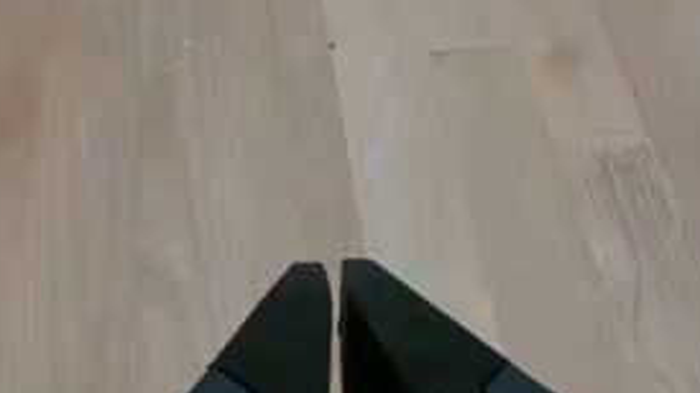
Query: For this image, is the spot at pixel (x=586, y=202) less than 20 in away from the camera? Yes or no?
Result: yes
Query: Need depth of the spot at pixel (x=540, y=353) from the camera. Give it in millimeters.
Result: 333 mm
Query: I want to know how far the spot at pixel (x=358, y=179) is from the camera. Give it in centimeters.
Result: 36.6 cm
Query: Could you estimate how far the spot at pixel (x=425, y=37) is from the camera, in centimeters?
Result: 41.6 cm
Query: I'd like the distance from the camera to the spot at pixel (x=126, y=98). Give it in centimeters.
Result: 37.6 cm
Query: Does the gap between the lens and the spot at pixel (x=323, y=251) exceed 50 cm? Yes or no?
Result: no
